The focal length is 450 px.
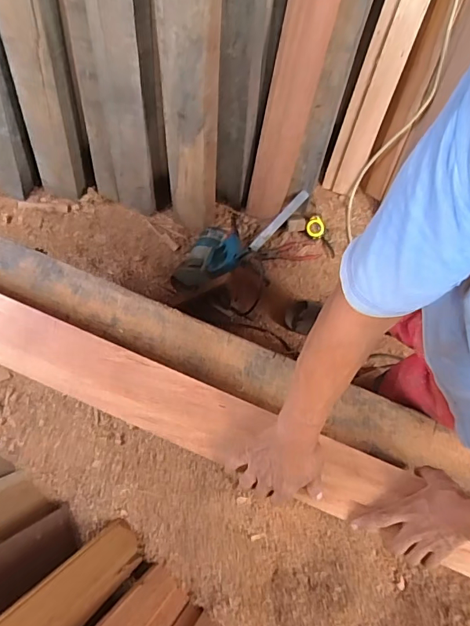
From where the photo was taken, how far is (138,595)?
2.764 ft

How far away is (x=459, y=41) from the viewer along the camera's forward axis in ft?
3.756

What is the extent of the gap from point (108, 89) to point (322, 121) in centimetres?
54.1

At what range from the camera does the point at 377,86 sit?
125.3 centimetres

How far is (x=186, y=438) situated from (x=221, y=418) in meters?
0.061

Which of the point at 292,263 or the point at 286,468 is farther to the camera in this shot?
the point at 292,263

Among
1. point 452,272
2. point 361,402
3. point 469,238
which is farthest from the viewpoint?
point 361,402

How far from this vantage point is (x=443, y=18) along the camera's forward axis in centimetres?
115.2

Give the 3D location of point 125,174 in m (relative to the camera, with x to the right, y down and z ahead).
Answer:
(-0.312, -0.395, 1.302)

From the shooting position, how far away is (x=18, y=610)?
0.704 metres

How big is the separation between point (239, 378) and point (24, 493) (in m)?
0.611

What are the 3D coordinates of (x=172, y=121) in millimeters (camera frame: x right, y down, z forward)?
(-147, -457, 1093)

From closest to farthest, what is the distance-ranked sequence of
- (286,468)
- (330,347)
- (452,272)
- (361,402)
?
1. (452,272)
2. (330,347)
3. (286,468)
4. (361,402)

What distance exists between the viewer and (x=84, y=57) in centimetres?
105.0

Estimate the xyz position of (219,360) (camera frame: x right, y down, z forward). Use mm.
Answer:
(-26, 82, 764)

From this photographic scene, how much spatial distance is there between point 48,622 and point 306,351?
2.083ft

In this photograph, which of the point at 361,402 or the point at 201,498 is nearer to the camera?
the point at 361,402

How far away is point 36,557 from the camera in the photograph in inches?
34.02

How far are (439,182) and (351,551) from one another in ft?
2.623

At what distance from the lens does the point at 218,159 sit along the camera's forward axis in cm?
123.2

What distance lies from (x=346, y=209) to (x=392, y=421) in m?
0.861

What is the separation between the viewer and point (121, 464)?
102.1 centimetres

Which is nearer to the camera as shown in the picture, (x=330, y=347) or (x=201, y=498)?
(x=330, y=347)
